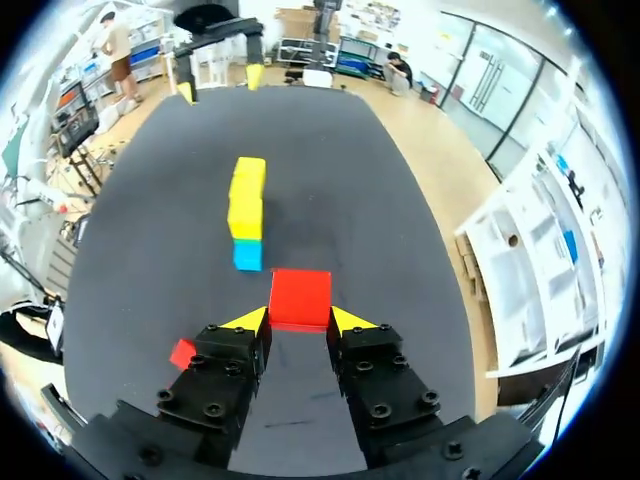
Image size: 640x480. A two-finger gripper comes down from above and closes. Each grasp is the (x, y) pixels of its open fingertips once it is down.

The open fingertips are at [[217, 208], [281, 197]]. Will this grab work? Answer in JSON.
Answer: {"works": true}

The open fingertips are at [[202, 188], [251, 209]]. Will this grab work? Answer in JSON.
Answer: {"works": false, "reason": "finger_hits_object"}

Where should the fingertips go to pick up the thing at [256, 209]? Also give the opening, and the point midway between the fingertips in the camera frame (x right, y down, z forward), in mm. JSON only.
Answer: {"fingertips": [[226, 204], [272, 204]], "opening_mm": 55, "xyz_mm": [-66, -33, 238]}

